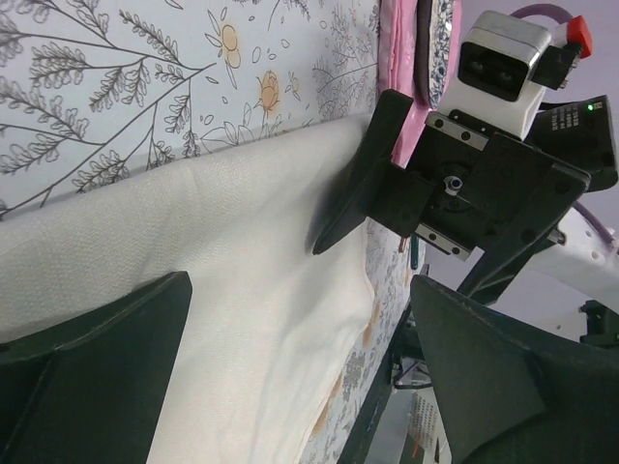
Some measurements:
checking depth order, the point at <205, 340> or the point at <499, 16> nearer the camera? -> the point at <205, 340>
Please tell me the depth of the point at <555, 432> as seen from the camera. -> 6.5 centimetres
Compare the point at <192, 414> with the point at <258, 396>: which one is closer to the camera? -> the point at <192, 414>
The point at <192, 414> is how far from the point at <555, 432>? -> 15.1 centimetres
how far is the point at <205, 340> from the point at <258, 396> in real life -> 7.5 centimetres
